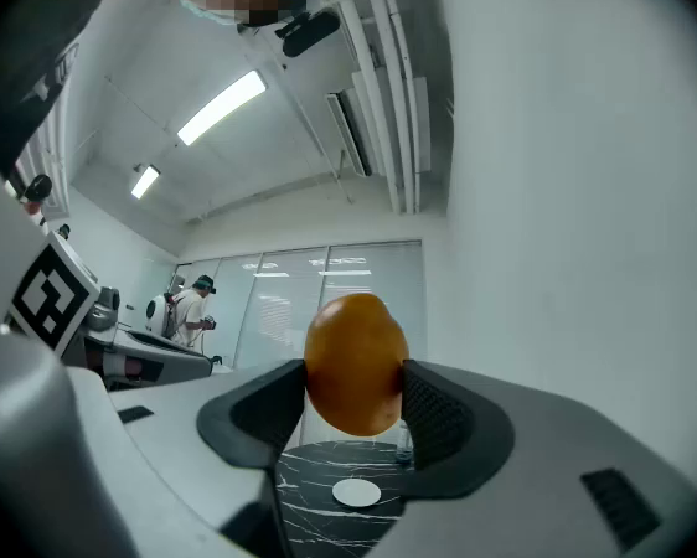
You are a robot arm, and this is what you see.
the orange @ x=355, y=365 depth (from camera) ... 9.0 cm
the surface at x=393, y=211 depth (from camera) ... 206.0 cm
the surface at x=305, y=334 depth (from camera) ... 191.6 cm
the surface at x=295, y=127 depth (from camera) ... 183.7 cm
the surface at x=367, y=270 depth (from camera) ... 194.8 cm
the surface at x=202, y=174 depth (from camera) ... 255.1 cm
